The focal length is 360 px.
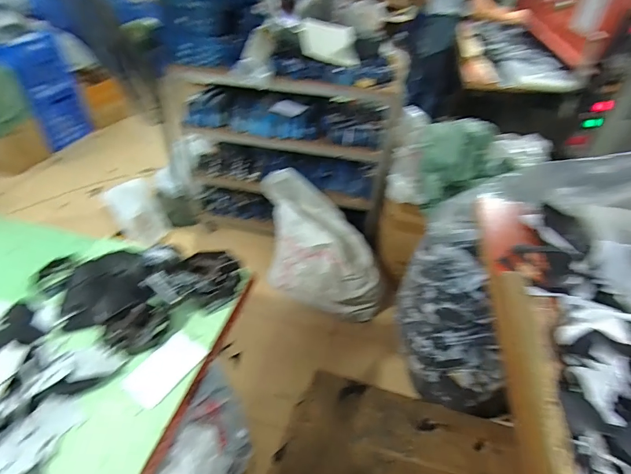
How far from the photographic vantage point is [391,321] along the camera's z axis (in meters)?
1.76

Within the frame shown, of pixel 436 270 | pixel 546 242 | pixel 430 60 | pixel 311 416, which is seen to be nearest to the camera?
pixel 546 242

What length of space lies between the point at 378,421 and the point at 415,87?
230.2cm

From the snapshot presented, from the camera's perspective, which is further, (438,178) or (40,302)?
(438,178)

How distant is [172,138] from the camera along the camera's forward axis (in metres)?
2.13

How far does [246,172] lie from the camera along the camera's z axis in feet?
6.61

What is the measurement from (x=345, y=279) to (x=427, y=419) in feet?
2.11

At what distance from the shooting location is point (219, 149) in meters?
2.29

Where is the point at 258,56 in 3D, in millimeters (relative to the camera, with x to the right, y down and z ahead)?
(-249, -789, 1569)

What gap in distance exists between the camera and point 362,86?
1.51 m

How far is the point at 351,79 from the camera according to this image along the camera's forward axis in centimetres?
153.1

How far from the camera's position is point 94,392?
762mm

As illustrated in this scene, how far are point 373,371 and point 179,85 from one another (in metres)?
1.79

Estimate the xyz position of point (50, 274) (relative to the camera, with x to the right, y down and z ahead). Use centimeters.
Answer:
(-73.1, 10.4, 98.8)

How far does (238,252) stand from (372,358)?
3.593 ft

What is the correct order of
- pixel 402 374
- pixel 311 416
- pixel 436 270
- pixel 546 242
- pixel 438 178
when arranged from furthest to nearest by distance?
pixel 402 374
pixel 438 178
pixel 311 416
pixel 436 270
pixel 546 242

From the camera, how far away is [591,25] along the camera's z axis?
149.8 cm

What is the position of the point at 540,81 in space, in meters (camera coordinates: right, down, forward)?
(0.964, -0.662, 1.533)

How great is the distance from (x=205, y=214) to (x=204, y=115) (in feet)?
2.27

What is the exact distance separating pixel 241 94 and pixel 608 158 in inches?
59.30

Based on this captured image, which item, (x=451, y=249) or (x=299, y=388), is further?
(x=299, y=388)

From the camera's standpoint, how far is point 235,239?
7.645 ft

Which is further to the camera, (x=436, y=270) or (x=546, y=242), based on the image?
(x=436, y=270)
